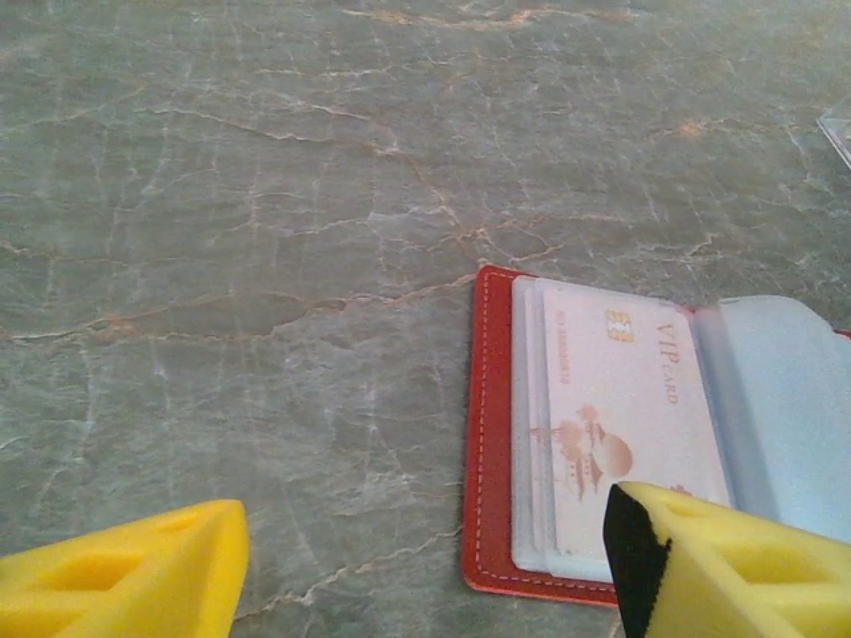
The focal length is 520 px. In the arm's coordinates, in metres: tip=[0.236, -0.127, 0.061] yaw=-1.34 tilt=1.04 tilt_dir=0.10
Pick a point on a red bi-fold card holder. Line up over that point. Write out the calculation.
Red bi-fold card holder: pixel (495, 439)
Where the gripper would land: (385, 558)
Error right in the picture ≈ 0.031 m
Error up in the picture ≈ 0.033 m
Picture right, in the arm's axes = (cos(yaw), sin(yaw)) = (cos(-1.34), sin(-1.34)) = (0.229, -0.973)
Picture up, in the arm's axes = (-sin(yaw), cos(yaw)) = (0.973, 0.229)
Move = error right × picture right + error up × picture up = 0.031 × (0.229, -0.973) + 0.033 × (0.973, 0.229) = (0.039, -0.023) m
New position = tip + move = (0.236, -0.127) + (0.039, -0.023) = (0.275, -0.150) m
Distance to move = √(0.039² + (-0.023)²) = 0.045 m
Already lined up (within 0.02 m)? 0.045 ≥ 0.02, so no
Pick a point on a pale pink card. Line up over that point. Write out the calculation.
Pale pink card: pixel (625, 425)
Where the gripper would land: (385, 558)
Error right in the picture ≈ 0.070 m
Error up in the picture ≈ 0.037 m
Picture right, in the arm's axes = (cos(yaw), sin(yaw)) = (cos(-1.34), sin(-1.34)) = (0.229, -0.973)
Picture up, in the arm's axes = (-sin(yaw), cos(yaw)) = (0.973, 0.229)
Move = error right × picture right + error up × picture up = 0.070 × (0.229, -0.973) + 0.037 × (0.973, 0.229) = (0.052, -0.060) m
New position = tip + move = (0.236, -0.127) + (0.052, -0.060) = (0.288, -0.187) m
Distance to move = √(0.052² + (-0.060)²) = 0.079 m
Already lined up (within 0.02 m)? 0.079 ≥ 0.02, so no
